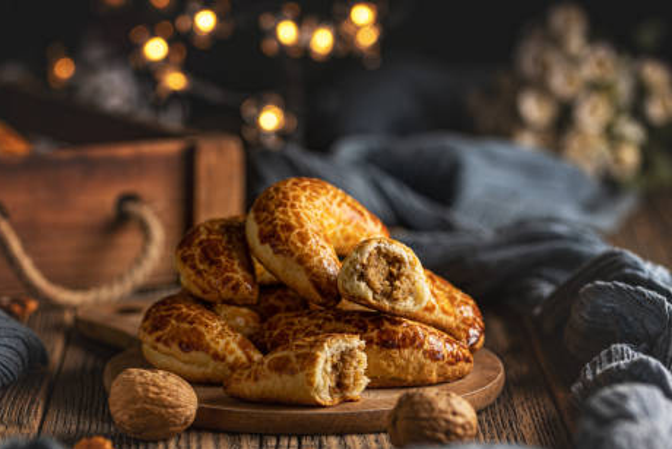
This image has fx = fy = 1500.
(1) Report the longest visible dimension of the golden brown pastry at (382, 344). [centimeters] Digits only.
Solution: 9.4
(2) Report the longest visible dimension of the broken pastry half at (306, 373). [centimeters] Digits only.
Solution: 6.2
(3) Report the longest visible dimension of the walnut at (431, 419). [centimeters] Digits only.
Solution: 3.5
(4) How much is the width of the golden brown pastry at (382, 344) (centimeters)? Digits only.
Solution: 3.3
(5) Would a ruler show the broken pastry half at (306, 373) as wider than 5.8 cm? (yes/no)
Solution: no
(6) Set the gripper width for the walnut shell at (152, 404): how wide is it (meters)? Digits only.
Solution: 0.030
